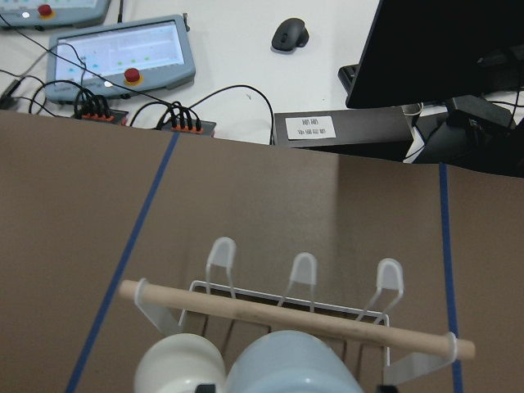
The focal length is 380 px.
[request] The mouse width? Answer in cm.
[reply] 7.6 centimeters
[request] In the actual world, the mouse seen at (291,34) is how far from the dowel seen at (211,304)? Answer in cm.
[reply] 66.7 centimeters
[request] Please tell me the depth of the dowel as seen from the camera. Answer in cm.
[reply] 25.2 centimeters
